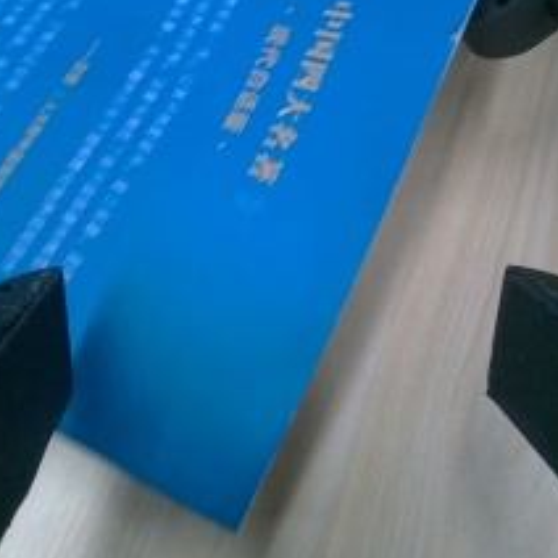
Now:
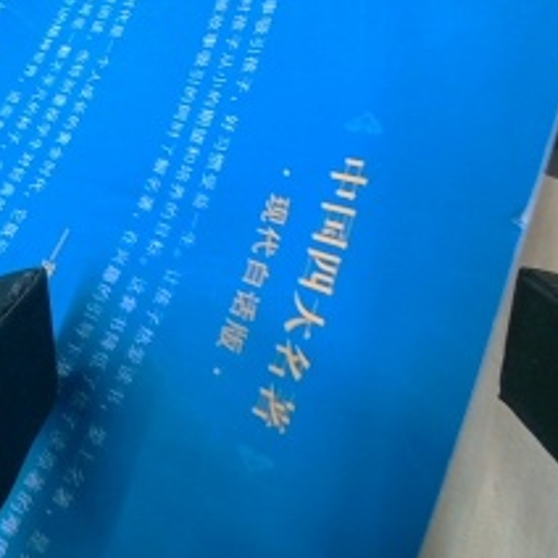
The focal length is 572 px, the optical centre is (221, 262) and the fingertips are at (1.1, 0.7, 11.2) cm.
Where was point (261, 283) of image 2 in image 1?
[262, 85]
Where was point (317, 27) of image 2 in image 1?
out of view
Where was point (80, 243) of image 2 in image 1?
[109, 52]
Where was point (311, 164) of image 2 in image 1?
[309, 4]
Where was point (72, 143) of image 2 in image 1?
out of view
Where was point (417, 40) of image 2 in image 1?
out of view
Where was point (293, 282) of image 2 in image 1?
[288, 84]
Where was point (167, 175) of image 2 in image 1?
[187, 7]
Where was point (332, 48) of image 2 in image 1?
out of view
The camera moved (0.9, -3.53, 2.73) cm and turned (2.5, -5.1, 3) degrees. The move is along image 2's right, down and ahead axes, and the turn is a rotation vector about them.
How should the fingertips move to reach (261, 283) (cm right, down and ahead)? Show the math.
Match in image 1: (262, 85)
Lens distortion: small
Corrected for the turn = (262, 85) rotated by (-2.5, 5.1, -3) degrees = (304, 107)
Shift in y = 107 - 283 = -176 px
Pixels from centre = 107 - 262 = -155 px
Depth = (focal length * move down - pixels from centre * move ahead) / shift = (572 * (-3.53) - (-155) * 2.73) / (-176) = (-2019.16 - (-423.15)) / (-176) = -1596.01 / (-176) = 9.1 cm
Right of the camera = (x - centre x) * depth / focal length = (261 - 221) * 9.1 / 572 = 0.6 cm
Down from the camera = (y - centre y) * depth / focal length = (283 - 262) * 9.1 / 572 = 0.3 cm
From the fingertips = (right, down, depth) - fingertips = (0.6, 0.3, 9.1) - (1.1, 0.7, 11.2) = (-0.5, -0.4, -2.1) cm
Between the fingers? yes
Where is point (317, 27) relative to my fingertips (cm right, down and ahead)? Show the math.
Match in image 1: out of view, so can't triangulate
Estimated depth ≈ 9.9 cm
Right of the camera = (x - centre x) * depth / focal length = (317 - 221) * 9.9 / 572 = 1.7 cm
Down from the camera = (y - centre y) * depth / focal length = (27 - 262) * 9.9 / 572 = -4.1 cm
From the fingertips = (right, down, depth) - fingertips = (1.7, -4.1, 9.9) - (1.1, 0.7, 11.2) = (0.6, -4.8, -1.3) cm
Between the fingers? no
